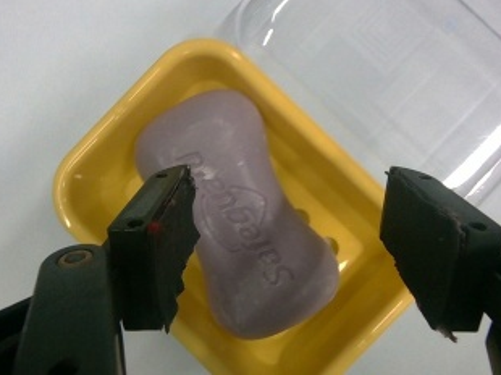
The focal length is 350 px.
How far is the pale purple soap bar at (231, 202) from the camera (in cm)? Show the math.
Real span ≈ 8.9 cm
Opposite edges: (180, 104), (294, 323)
Span in pixels = √((294 − 180)² + (323 − 104)²) = 247 px
Distance = focal length × real span ÷ span in pixels = 350 × 8.9 ÷ 247 = 12.6 cm
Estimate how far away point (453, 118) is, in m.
0.162
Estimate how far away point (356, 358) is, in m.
0.127
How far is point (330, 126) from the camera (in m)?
0.163
